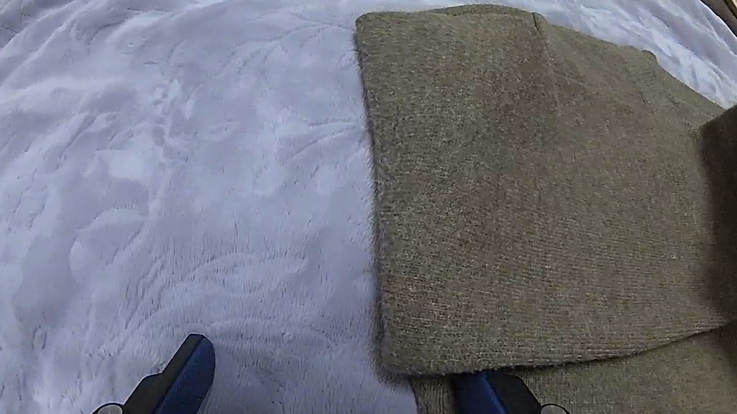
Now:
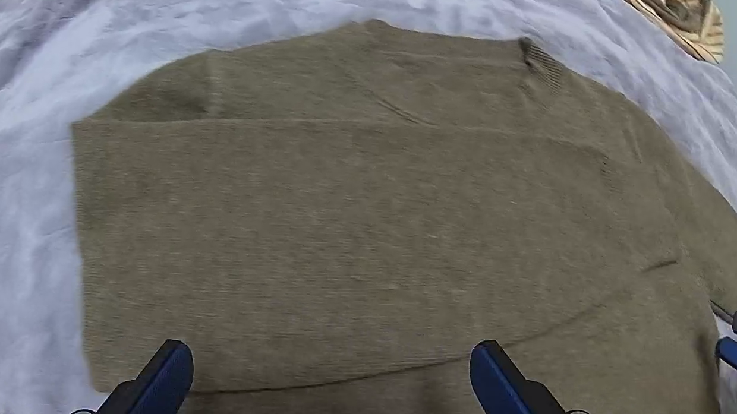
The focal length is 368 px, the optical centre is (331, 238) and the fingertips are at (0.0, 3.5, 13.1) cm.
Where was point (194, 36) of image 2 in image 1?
out of view
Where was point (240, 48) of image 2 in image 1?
[553, 24]
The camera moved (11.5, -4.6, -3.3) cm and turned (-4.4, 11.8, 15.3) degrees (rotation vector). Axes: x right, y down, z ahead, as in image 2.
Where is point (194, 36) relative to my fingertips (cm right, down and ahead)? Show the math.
Match in image 1: out of view, so can't triangulate
Depth ≈ 21.0 cm
Right of the camera ≈ -9.3 cm
Down from the camera ≈ -13.7 cm
From the fingertips = (right, down, depth) - fingertips = (-9.3, -13.7, 21.0) - (0.0, 3.5, 13.1) = (-9.3, -17.2, 7.9) cm
Between the fingers? no
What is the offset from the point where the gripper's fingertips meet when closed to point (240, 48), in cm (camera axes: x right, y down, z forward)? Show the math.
Match in image 1: (553, 24)
Lens distortion: too large to triangulate
Depth ≈ 19.9 cm
Right of the camera ≈ -5.6 cm
Down from the camera ≈ -11.7 cm
From the fingertips = (right, down, depth) - fingertips = (-5.6, -11.7, 19.9) - (0.0, 3.5, 13.1) = (-5.6, -15.2, 6.8) cm
Between the fingers? no
